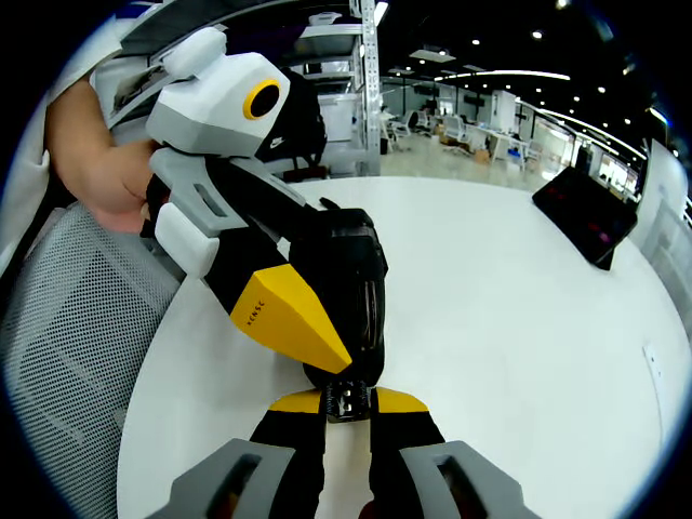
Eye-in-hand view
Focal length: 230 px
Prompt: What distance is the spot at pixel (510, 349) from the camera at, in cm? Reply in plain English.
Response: From the lens, the spot at pixel (510, 349) is about 13.7 cm away.

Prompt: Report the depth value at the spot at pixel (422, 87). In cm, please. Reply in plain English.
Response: From where the picture was taken, the spot at pixel (422, 87) is about 373.6 cm away.

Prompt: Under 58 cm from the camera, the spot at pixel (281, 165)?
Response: no

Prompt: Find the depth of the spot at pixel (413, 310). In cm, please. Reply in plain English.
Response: The z-distance from the camera to the spot at pixel (413, 310) is 17.3 cm.

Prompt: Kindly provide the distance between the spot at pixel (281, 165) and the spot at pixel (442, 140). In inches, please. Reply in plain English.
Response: Going straight from the spot at pixel (281, 165) to the spot at pixel (442, 140) covers 166.6 in.

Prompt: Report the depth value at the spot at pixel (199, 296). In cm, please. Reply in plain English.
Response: The spot at pixel (199, 296) has a depth from the camera of 19.4 cm.

